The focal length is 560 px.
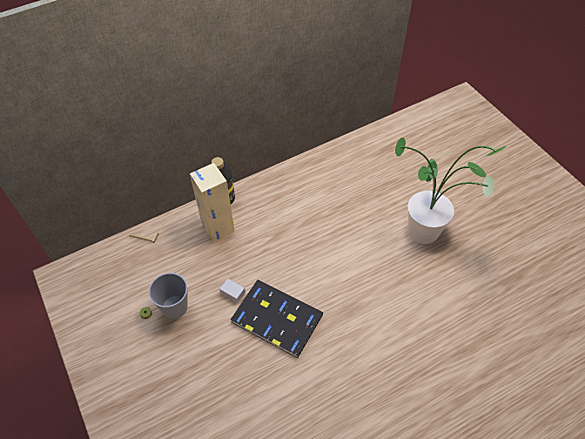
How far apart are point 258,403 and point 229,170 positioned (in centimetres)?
58.8

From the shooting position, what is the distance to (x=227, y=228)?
145.5 centimetres

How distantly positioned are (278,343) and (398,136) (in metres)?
0.747

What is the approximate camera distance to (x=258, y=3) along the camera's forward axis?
1585 millimetres

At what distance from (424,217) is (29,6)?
1.054 metres

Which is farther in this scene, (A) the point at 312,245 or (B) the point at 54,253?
(B) the point at 54,253

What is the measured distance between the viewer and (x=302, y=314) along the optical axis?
1.326 m

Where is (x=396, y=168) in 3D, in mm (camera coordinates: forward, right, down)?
(1605, 296, -145)

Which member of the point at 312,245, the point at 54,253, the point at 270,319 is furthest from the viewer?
the point at 54,253

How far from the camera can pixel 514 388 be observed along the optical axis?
4.064 ft

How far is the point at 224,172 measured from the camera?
1.440 m

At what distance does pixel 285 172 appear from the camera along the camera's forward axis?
5.244 feet

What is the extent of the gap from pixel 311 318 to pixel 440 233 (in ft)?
1.303

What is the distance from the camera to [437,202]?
1408 mm

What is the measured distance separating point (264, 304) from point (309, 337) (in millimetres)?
133

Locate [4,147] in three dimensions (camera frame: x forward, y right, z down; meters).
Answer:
(1.497, -0.781, -0.195)

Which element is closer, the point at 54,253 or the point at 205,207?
the point at 205,207

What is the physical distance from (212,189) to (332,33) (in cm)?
80.4

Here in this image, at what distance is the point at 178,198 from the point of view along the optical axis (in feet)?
6.631

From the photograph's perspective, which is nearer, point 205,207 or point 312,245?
point 205,207

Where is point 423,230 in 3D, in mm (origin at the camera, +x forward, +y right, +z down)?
(1390, 323, 27)

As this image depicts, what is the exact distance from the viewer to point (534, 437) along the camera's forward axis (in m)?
1.179

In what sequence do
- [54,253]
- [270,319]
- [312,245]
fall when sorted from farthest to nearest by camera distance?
[54,253] → [312,245] → [270,319]
